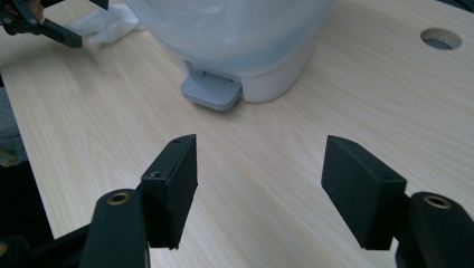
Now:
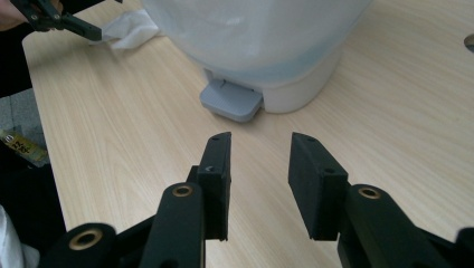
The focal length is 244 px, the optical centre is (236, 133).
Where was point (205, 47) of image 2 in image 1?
[185, 36]
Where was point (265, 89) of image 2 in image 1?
[244, 78]
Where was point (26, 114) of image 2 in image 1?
out of view
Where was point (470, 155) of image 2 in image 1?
[426, 134]
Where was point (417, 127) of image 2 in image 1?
[382, 111]
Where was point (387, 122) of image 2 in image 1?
[356, 107]
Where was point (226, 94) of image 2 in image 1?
[207, 84]
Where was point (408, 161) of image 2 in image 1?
[375, 141]
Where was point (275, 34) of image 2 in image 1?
[251, 22]
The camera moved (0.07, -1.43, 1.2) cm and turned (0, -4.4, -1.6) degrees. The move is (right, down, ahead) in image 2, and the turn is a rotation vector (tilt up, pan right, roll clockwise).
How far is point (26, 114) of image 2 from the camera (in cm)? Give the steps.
Same point in image 1: out of view, so can't triangulate
Depth by eye ~ 129.1 cm
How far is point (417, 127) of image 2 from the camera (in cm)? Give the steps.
Same point in image 1: (382, 111)
Lens distortion: small
Without the rotation = (382, 111) rotated by (0, 4.4, 1.6) degrees = (409, 114)
Disparity in y = 114 - 127 = -13 px
Pixels from centre = 114 - 133 = -19 px
Depth = (focal length * move down - pixels from centre * move ahead) / disparity = (244 * (-1.43) - (-19) * 1.2) / (-13) = (-348.92 - (-22.8)) / (-13) = -326.12 / (-13) = 25.1 cm
